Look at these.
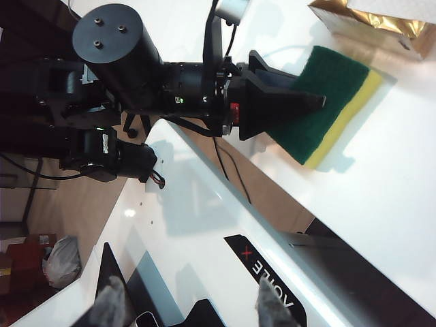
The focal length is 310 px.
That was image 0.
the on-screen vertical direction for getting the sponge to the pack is up
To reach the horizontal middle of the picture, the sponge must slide left.
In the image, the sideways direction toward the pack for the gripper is right.
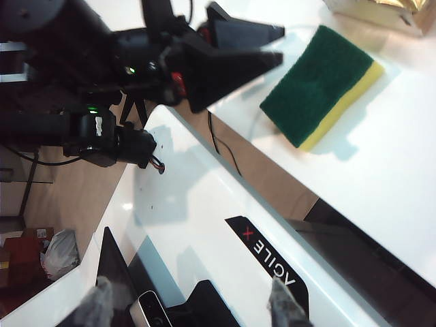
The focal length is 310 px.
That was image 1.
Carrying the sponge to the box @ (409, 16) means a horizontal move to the right in the frame.
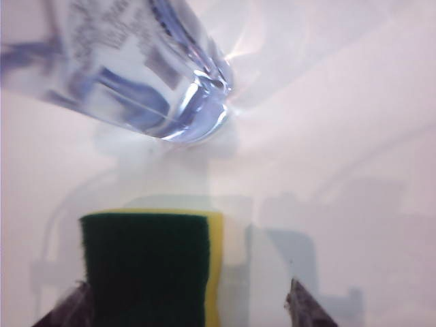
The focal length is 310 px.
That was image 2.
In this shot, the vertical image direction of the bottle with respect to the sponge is up.
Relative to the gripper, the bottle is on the left.
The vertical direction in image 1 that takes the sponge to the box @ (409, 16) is up.
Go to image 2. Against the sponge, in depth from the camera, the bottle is closer.
